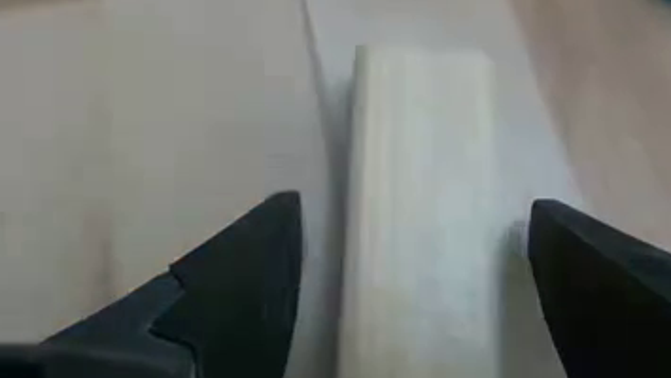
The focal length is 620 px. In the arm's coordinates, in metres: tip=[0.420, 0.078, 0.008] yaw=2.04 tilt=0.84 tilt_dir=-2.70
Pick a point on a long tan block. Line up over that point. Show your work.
Long tan block: pixel (422, 208)
Going straight down, the gripper lands at: (422, 223)
Error right in the image ≈ 0.000 m
Error up in the image ≈ 0.002 m
Image right, in the arm's axes = (cos(yaw), sin(yaw)) = (cos(2.04), sin(2.04)) = (-0.452, 0.892)
Image up, in the arm's axes = (-sin(yaw), cos(yaw)) = (-0.892, -0.452)
Move = error right × image right + error up × image up = 0.000 × (-0.452, 0.892) + 0.002 × (-0.892, -0.452) = (-0.002, -0.001) m
Goal = tip + move = (0.420, 0.078) + (-0.002, -0.001) = (0.418, 0.077) m
Distance to move = √((-0.002)² + (-0.001)²) = 0.002 m
Lined up before the move (within 0.02 m)? 0.002 < 0.02, so yes
